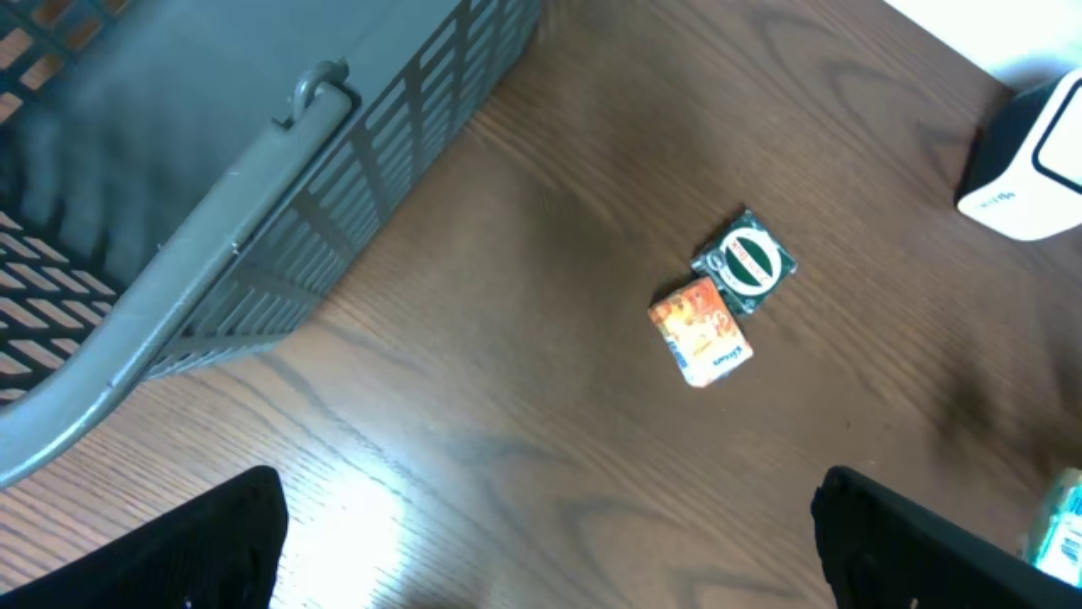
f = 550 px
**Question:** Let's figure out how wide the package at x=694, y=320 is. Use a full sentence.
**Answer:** Width-wise, the package at x=694, y=320 comes in at 2 in.

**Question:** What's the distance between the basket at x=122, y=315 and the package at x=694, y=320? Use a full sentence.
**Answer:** A string stretched from the basket at x=122, y=315 to the package at x=694, y=320 would measure 14 in.

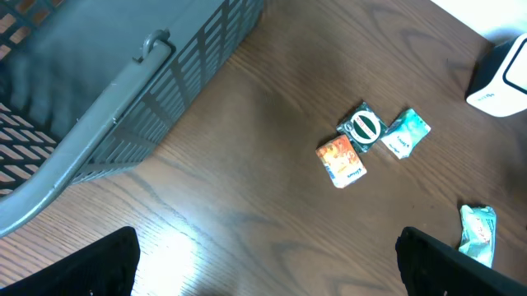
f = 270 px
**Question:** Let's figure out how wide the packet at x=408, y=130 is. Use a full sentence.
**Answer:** Width-wise, the packet at x=408, y=130 comes in at 2 in.

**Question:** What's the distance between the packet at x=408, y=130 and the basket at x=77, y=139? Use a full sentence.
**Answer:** A string stretched from the packet at x=408, y=130 to the basket at x=77, y=139 would measure 18 in.

